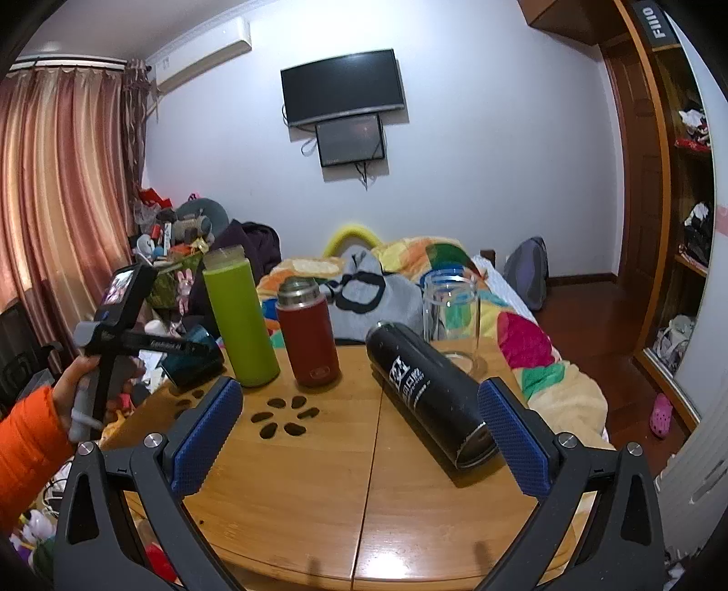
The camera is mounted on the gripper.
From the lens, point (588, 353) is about 113.1 cm away.
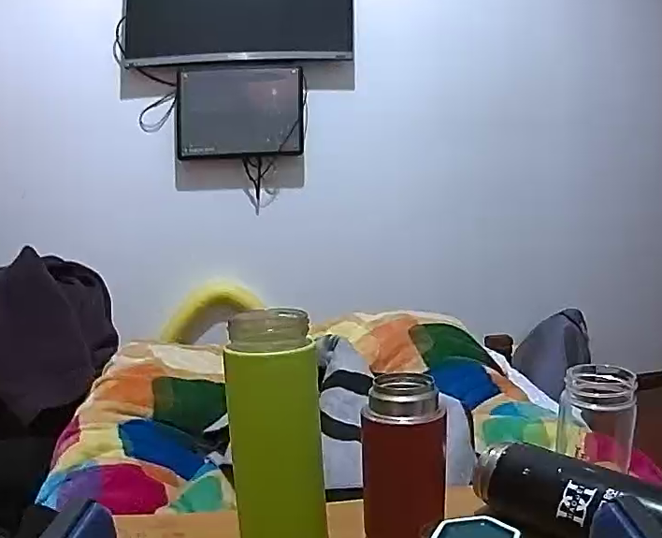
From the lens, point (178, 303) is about 189.6 cm away.
